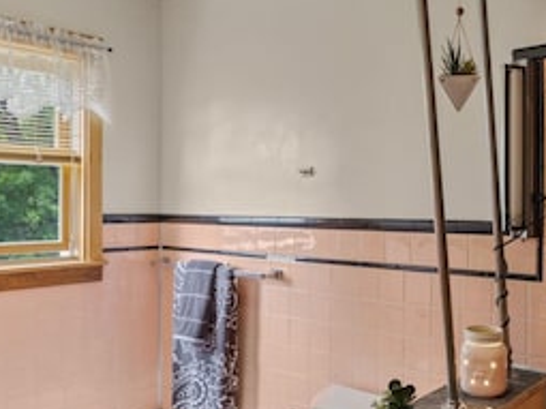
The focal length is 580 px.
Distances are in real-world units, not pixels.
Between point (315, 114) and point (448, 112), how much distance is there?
0.61 meters

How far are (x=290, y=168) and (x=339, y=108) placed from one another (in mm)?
345

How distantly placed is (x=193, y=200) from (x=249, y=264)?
1.69ft

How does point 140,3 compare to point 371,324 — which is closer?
point 371,324

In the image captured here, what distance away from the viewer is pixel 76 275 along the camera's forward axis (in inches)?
112

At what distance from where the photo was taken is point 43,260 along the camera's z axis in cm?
286

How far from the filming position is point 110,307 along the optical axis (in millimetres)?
2963

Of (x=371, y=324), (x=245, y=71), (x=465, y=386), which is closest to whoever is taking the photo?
(x=465, y=386)

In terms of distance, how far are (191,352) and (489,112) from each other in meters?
1.79

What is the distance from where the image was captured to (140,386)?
305cm

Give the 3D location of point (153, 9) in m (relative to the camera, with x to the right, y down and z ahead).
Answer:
(-0.56, -0.98, 3.10)

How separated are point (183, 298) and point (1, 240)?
2.62ft

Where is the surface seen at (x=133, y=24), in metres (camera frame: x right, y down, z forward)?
(-0.64, -0.88, 3.04)

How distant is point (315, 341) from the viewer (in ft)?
7.46

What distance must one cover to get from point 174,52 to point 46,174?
32.7 inches

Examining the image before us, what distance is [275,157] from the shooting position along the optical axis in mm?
2461

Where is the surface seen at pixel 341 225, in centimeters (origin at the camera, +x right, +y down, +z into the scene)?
(27, 8, 217)

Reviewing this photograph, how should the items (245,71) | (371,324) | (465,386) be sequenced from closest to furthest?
(465,386) → (371,324) → (245,71)

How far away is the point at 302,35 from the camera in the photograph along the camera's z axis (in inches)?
91.9

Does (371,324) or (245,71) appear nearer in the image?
(371,324)

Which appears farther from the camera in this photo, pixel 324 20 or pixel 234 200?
pixel 234 200

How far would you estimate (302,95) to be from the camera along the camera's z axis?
7.65 feet

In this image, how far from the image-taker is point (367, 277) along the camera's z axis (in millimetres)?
2078
